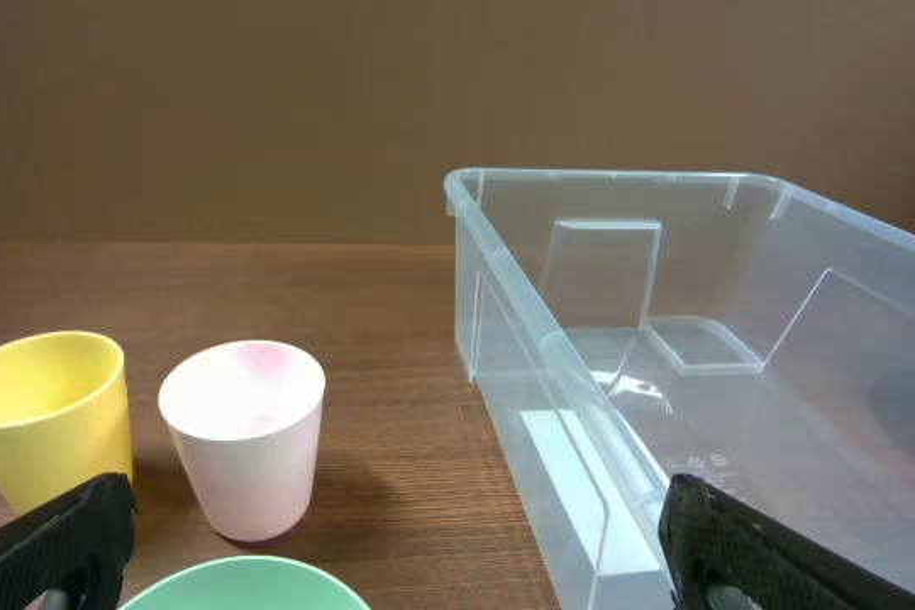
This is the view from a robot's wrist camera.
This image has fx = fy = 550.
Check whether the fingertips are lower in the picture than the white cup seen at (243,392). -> yes
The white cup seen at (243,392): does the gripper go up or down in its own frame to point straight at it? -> down
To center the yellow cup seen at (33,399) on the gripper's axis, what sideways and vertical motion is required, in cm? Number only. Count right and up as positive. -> [-20.0, -10.3]
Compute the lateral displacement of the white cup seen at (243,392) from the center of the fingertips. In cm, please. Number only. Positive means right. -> -8.7
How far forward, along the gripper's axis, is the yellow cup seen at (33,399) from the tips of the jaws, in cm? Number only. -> 17.2
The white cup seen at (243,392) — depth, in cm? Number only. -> 30.2
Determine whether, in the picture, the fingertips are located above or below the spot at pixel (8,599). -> above
